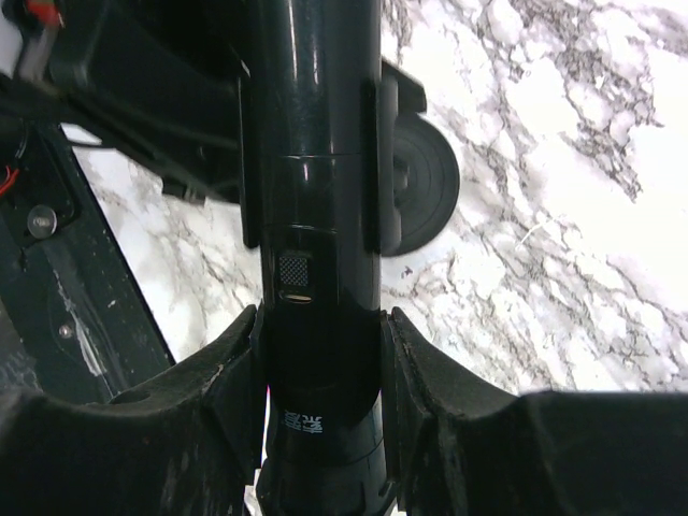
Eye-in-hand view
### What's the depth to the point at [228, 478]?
roughly 7.7 cm

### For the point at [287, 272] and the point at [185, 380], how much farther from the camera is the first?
roughly 3.3 cm

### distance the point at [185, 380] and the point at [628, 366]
roughly 32.2 cm

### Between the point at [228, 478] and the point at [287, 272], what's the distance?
roughly 5.4 cm

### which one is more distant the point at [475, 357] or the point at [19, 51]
the point at [475, 357]

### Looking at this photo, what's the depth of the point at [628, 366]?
roughly 29.9 cm

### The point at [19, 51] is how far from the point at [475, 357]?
roughly 30.5 cm

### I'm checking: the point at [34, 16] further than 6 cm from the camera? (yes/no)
yes

